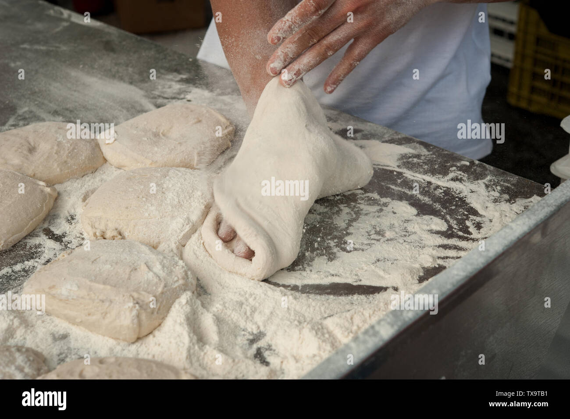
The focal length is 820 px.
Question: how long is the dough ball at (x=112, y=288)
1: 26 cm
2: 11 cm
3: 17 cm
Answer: 3: 17 cm

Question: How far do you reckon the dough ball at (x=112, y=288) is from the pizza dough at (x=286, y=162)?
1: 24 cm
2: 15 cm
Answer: 1: 24 cm

